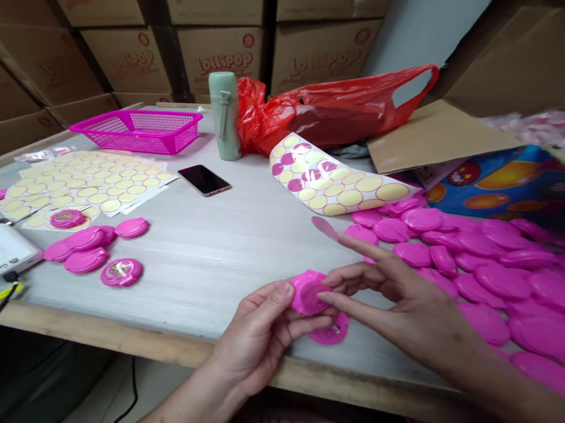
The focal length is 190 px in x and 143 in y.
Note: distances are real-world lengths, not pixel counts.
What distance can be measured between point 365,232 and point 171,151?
1.921 ft

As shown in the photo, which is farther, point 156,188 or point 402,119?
point 402,119

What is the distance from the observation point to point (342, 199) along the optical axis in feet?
1.225

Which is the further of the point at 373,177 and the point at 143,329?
the point at 373,177

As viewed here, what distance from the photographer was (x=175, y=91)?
3.983 ft

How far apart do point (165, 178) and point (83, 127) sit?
0.405 m

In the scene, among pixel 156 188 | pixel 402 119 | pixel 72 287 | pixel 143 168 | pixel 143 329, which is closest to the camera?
pixel 143 329

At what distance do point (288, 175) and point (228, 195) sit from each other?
0.159 m

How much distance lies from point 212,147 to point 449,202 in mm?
641

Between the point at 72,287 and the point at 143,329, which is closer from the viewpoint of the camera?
the point at 143,329

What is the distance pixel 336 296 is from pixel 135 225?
1.143ft

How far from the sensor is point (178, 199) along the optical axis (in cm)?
38.4

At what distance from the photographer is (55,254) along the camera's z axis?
237mm

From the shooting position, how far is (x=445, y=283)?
31.1cm

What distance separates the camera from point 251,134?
1.459ft

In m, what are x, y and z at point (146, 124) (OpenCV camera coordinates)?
(-0.521, -0.448, 0.628)

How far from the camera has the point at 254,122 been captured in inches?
16.69

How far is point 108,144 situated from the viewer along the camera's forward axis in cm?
50.7

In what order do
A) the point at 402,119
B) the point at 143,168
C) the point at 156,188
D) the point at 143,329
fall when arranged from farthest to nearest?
the point at 402,119, the point at 143,168, the point at 156,188, the point at 143,329

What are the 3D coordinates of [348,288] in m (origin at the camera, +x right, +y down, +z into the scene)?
(0.068, 0.109, 0.215)

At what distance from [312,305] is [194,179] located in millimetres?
564

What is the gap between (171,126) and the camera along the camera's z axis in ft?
2.143

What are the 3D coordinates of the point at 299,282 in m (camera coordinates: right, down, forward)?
(0.017, 0.099, 0.199)
